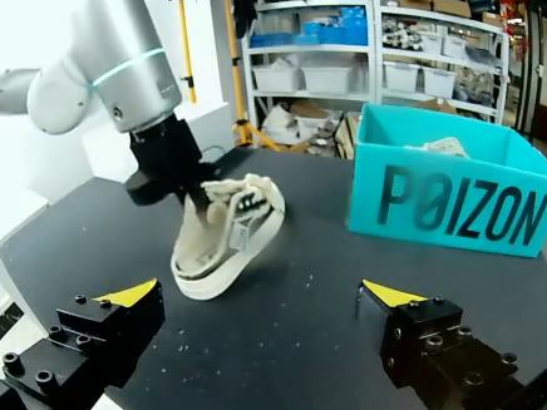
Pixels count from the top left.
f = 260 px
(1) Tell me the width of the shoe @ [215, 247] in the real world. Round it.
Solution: To fit around the shoe @ [215, 247], the fingers should spread 13 cm.
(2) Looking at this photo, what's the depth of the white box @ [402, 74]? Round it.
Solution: The white box @ [402, 74] appears at a camera distance of 176 cm.
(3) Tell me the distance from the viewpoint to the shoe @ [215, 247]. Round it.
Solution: Looking through the camera, the shoe @ [215, 247] is about 36 cm away.
